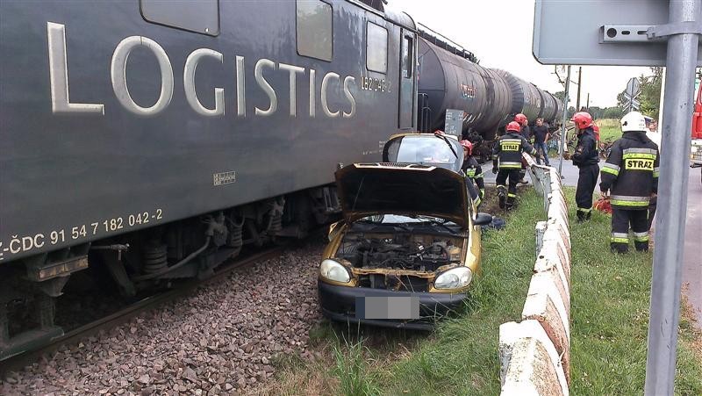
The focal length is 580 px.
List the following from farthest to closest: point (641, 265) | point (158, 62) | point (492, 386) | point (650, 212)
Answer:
point (650, 212) → point (641, 265) → point (158, 62) → point (492, 386)

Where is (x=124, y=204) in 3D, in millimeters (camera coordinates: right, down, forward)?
(-1576, 43, 4031)

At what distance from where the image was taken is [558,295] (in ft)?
11.3

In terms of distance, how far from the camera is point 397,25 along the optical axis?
30.7ft

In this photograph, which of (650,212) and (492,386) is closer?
(492,386)

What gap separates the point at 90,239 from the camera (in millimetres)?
3809

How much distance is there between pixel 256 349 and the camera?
485cm

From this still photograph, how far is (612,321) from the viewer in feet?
14.5

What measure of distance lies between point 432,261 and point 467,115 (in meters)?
10.8

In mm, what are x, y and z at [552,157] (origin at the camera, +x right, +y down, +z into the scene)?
(8603, -1724, 24781)

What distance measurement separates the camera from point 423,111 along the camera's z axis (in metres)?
12.9

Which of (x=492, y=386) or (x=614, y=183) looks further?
(x=614, y=183)

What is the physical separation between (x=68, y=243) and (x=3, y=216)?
18.9 inches

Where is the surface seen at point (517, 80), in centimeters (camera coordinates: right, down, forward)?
(666, -471, 2322)

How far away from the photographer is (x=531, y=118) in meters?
25.2

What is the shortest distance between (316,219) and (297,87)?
2.52 metres

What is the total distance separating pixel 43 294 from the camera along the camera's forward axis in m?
4.04

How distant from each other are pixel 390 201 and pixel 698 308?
2.92 meters

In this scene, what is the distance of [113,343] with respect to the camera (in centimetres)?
461

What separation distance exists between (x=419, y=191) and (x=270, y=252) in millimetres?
2563

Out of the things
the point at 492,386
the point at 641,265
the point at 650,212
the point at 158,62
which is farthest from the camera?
the point at 650,212

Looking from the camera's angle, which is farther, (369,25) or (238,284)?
(369,25)

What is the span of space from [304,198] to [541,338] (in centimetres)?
544
